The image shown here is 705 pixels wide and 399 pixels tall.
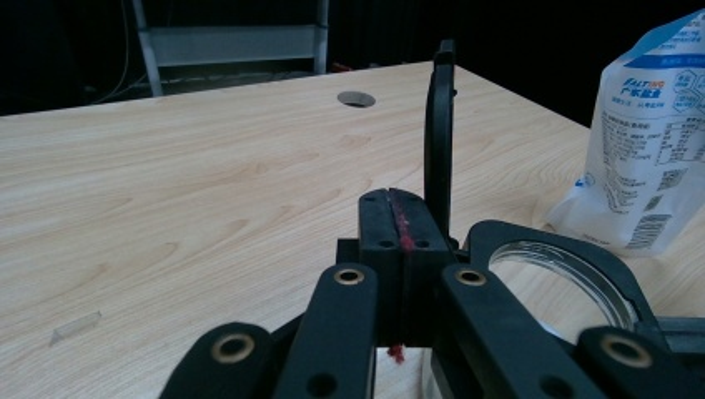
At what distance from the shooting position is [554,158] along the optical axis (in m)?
0.402

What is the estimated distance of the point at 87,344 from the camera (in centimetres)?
18.7

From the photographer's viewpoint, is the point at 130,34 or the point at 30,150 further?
the point at 130,34

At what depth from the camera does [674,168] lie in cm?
23.5

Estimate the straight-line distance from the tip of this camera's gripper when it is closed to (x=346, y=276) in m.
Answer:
0.043

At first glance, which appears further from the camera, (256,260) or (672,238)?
(672,238)

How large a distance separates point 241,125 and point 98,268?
0.202 m

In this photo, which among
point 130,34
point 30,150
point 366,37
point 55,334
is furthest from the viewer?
point 366,37

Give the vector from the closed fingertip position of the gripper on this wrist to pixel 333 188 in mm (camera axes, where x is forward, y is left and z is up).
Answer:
(200, 27, 17)

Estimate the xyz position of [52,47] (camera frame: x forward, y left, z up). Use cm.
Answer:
(114.7, 96.2, 48.9)

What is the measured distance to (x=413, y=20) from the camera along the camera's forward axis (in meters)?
1.336

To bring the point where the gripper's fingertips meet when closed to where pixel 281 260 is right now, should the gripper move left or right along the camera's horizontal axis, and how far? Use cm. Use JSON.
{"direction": "left", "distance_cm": 5.8}

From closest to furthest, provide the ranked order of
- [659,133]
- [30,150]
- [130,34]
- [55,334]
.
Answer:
[55,334], [659,133], [30,150], [130,34]

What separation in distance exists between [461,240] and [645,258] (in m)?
0.154

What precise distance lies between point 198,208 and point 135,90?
5.209 feet

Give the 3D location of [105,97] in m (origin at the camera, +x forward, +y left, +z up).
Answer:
(1.497, 1.035, 0.430)

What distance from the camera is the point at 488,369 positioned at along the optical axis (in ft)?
0.172

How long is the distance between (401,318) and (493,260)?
91 millimetres

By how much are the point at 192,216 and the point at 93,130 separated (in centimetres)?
16.5

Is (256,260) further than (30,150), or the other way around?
(30,150)

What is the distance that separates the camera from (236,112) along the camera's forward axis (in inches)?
15.72

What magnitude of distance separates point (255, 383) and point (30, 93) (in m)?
1.607

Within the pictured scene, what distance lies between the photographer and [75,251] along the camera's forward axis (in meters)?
0.231

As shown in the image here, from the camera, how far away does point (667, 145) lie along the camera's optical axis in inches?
8.86

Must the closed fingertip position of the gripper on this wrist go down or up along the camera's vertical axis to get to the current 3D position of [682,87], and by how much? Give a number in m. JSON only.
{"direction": "up", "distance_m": 0.073}

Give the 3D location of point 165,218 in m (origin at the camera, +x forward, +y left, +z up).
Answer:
(0.263, 0.137, -0.014)

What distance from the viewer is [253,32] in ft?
4.984
